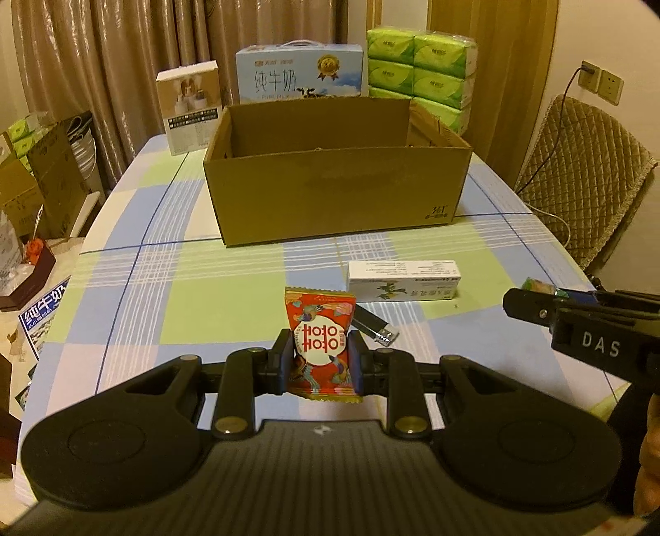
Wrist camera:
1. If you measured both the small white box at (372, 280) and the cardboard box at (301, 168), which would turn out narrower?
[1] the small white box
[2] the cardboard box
[1]
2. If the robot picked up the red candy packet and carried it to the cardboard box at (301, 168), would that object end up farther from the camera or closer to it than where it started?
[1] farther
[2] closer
[1]
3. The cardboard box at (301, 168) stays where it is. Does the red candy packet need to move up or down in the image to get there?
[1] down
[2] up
[2]
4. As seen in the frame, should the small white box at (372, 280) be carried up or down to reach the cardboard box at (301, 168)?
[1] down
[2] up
[2]
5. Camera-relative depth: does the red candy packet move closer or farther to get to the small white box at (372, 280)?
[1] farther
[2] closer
[1]
